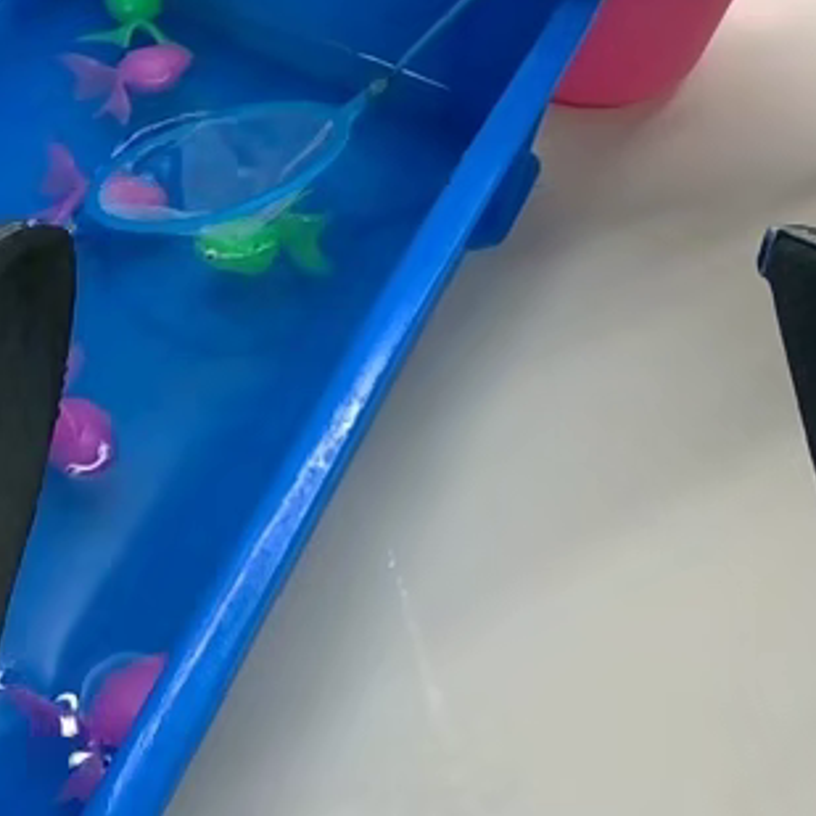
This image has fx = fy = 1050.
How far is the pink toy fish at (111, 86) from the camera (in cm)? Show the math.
Actual size ~ 3.4 cm
Edges: (75, 90), (178, 79)
Size in pixels = sqrt((178 - 75)**2 + (90 - 79)**2) = 104 px
Depth = focal length * actual size / size in pixels = 1050 * 3.4 / 104 = 34.3 cm
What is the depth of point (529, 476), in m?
0.288
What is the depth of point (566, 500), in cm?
28.6
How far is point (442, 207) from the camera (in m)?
0.239
